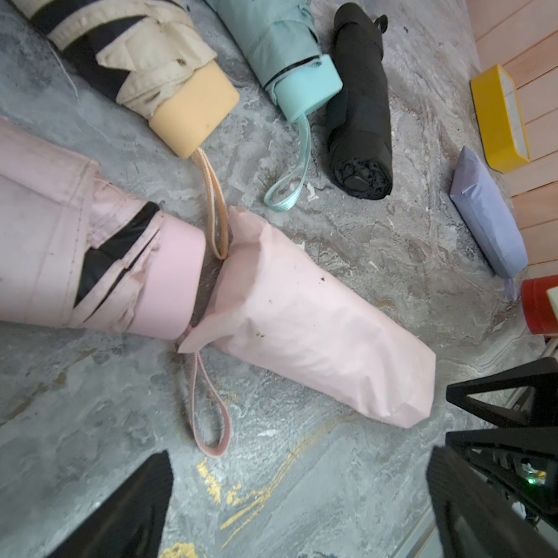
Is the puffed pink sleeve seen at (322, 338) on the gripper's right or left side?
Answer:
right
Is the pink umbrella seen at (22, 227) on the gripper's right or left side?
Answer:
left
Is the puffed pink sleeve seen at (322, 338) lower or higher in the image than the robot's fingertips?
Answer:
higher
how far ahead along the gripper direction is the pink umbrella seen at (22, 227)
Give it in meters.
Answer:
about 0.033 m
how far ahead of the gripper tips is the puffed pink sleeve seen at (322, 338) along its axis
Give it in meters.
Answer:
about 0.076 m
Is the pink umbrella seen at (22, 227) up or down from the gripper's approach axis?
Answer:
up
